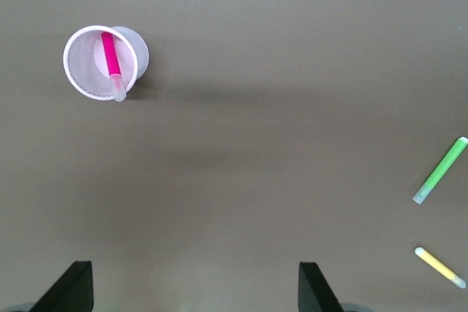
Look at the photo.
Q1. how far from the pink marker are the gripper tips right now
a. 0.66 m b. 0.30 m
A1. b.

